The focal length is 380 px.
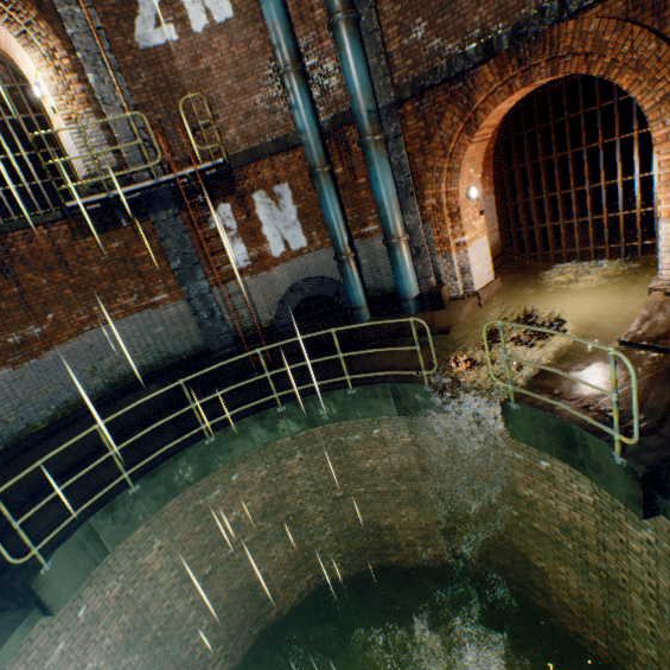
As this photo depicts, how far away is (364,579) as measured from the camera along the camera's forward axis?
9.24 metres

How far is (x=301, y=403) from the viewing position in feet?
24.0

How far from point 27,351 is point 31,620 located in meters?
5.19

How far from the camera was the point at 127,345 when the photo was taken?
9.13 metres

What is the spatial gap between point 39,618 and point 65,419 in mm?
4312

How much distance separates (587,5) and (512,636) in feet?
38.5

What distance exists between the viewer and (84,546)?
5482 mm

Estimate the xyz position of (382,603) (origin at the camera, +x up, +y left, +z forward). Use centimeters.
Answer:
(-681, -119, 955)

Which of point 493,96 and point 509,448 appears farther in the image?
point 493,96

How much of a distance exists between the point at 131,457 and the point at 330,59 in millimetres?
9054

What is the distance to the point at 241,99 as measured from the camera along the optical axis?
342 inches

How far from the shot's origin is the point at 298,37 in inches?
320

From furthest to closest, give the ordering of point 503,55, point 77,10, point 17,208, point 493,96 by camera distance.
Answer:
1. point 17,208
2. point 77,10
3. point 493,96
4. point 503,55

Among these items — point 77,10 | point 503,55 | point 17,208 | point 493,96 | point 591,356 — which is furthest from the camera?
point 17,208

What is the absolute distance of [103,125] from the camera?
326 inches

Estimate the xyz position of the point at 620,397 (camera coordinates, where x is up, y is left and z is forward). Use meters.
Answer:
(-0.78, -3.50, 4.76)

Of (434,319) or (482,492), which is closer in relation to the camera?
(482,492)

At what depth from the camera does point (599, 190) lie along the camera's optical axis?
15.4m

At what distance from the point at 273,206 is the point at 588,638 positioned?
10.6 m

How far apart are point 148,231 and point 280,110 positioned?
4171 millimetres

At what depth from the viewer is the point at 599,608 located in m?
5.99

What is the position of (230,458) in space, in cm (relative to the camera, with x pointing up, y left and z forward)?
(-239, 203, 723)

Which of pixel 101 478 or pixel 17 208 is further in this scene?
pixel 17 208
